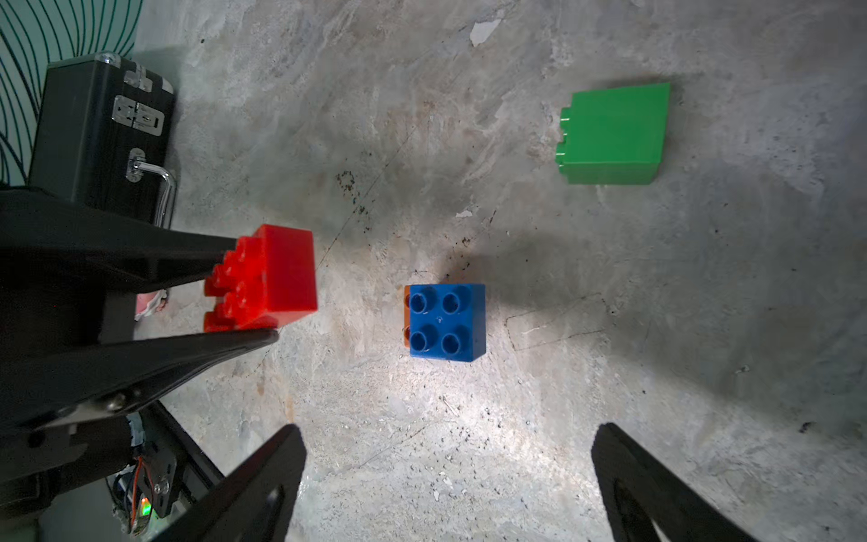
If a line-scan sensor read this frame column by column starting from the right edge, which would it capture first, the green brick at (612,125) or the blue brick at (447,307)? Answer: The green brick.
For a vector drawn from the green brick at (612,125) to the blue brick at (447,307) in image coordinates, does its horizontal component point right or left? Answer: Left.
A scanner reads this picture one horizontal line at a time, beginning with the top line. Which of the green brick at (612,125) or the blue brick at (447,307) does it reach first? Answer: The green brick.
